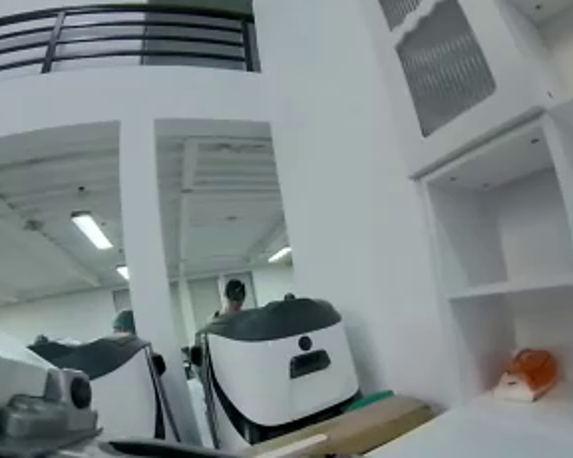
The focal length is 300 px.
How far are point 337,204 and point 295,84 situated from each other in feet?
2.73

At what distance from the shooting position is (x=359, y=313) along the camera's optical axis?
3.895 feet

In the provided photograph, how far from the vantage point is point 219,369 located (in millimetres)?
1002

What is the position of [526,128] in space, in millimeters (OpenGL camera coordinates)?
(350, 175, -380)

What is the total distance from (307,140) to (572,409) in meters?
1.54

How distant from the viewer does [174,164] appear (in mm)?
2743

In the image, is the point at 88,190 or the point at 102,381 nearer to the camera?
the point at 102,381

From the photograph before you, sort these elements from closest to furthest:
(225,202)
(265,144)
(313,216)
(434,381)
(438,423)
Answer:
1. (438,423)
2. (434,381)
3. (313,216)
4. (265,144)
5. (225,202)

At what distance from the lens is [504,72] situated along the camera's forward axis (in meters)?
0.40

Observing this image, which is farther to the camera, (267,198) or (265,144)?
(267,198)

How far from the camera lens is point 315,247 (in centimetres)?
156.1

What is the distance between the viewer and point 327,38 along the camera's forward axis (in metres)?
1.38

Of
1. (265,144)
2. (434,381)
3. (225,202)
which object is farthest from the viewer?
(225,202)

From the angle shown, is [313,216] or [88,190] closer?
[313,216]

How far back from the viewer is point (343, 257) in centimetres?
130.6

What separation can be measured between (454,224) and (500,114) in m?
0.25

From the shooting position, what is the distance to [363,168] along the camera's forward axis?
115.5 centimetres

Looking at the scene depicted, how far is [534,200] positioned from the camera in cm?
55.2

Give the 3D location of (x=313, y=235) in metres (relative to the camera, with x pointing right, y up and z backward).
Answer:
(0.137, -0.033, -1.569)

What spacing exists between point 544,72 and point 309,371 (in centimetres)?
99.7

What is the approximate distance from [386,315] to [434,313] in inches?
9.35

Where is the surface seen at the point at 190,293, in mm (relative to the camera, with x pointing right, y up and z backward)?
(-1434, -900, -4351)

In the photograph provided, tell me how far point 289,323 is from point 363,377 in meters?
0.48
